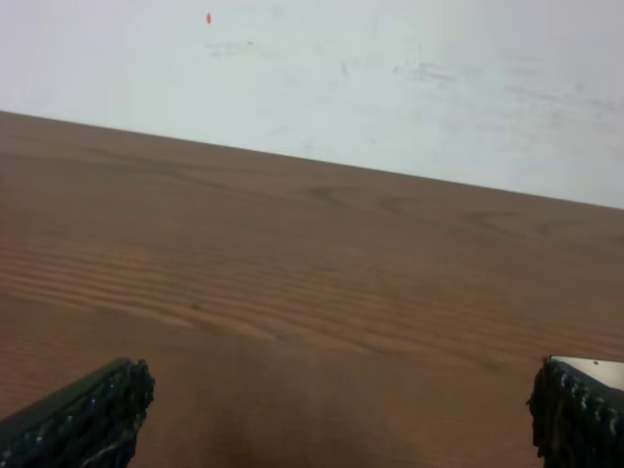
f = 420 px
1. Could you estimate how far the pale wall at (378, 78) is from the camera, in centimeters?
The camera is 54.0cm from the pale wall at (378, 78).
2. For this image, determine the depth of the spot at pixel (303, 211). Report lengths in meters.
I'd estimate 0.482m.
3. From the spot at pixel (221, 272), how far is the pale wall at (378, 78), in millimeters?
Roughly 330mm.
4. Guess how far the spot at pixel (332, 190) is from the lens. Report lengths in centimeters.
Maybe 53.5cm.
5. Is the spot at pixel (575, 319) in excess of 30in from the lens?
Nope.
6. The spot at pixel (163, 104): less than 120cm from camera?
Yep.
